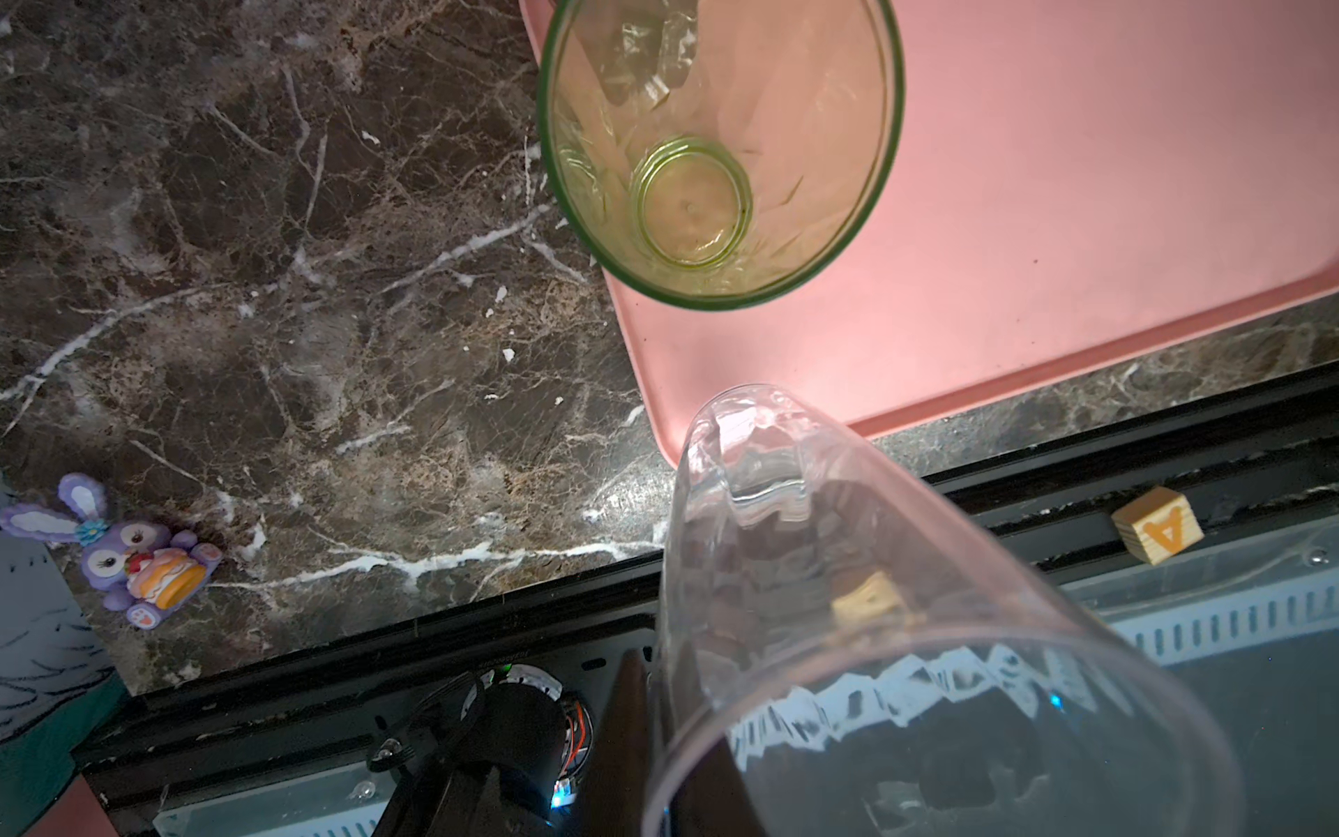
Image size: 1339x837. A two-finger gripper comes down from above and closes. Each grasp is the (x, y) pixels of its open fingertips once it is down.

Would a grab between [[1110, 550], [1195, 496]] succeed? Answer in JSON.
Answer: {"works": true}

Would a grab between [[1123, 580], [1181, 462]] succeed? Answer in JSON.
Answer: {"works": true}

